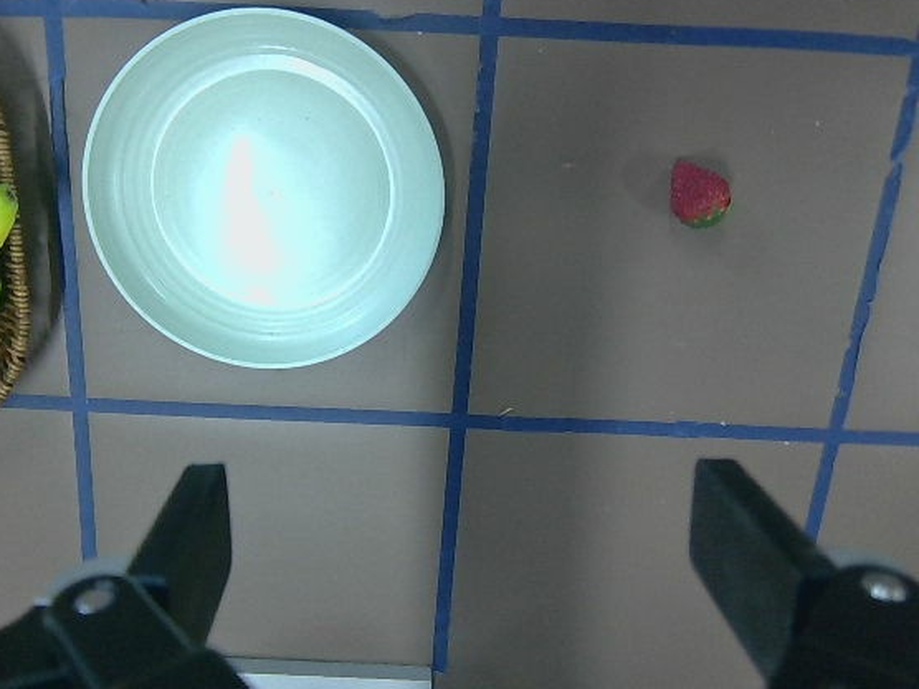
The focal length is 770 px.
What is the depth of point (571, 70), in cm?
42.7
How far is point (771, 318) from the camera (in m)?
0.467
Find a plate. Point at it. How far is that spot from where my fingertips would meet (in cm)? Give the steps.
Where the fingertips would meet: pixel (459, 477), depth ≈ 15.9 cm
Plate: pixel (263, 180), depth ≈ 43.8 cm
Forward = object depth - fingertip depth = 43.8 - 15.9 = 27.9 cm
Right of the fingertips ≈ -9.1 cm
Down from the fingertips ≈ -10.1 cm
Total distance = √(forward² + right² + down²) = √(27.9² + (-9.1)² + (-10.1)²) = 31.0 cm
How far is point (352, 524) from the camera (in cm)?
50.7
